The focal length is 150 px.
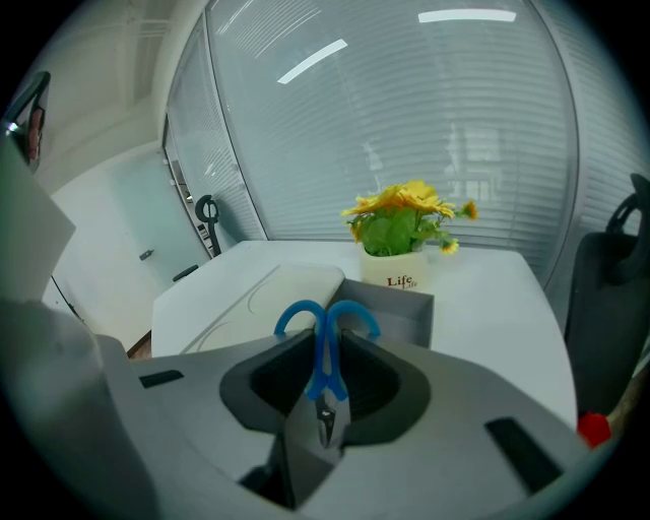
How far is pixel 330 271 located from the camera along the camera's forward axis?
0.746 feet

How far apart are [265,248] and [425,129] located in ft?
2.109

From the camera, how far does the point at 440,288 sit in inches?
8.95

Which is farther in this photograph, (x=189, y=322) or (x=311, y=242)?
(x=311, y=242)

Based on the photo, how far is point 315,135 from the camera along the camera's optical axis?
1.195ft

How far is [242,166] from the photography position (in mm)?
569

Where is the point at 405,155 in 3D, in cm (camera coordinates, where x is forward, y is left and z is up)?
(29.0, -18.0, 23.2)

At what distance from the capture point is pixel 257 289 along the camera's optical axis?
235 mm

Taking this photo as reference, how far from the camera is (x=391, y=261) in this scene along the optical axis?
0.218 meters

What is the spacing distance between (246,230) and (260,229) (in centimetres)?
18.8

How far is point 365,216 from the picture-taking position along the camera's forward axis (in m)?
0.232

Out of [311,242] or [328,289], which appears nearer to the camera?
[328,289]

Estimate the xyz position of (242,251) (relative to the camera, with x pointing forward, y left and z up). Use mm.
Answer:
(680, 402, 30)

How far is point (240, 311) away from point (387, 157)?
42.8 centimetres

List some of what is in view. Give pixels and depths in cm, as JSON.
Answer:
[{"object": "grey container", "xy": [391, 311], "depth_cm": 21.1}]

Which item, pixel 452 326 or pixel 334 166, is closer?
pixel 452 326

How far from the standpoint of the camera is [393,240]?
0.676ft

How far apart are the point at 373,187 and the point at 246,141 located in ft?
1.747
